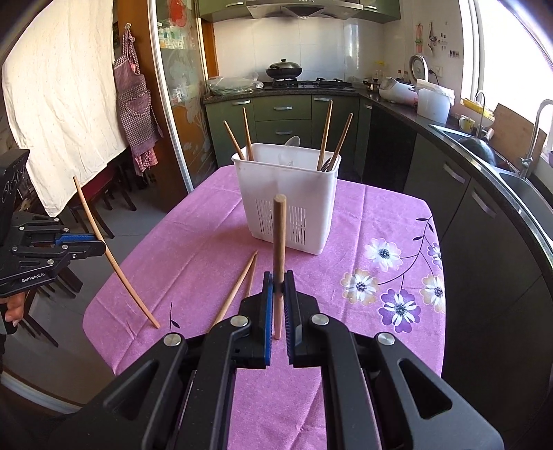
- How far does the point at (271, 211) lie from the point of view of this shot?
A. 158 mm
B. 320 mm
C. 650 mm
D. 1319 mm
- B
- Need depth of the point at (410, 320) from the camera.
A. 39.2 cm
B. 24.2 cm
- B
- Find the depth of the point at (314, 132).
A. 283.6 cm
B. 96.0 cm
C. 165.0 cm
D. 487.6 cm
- C
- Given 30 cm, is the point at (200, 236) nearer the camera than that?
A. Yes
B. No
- B
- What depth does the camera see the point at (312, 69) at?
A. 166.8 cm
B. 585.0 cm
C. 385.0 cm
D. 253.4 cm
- A
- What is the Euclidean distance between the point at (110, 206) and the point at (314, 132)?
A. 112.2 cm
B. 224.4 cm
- B
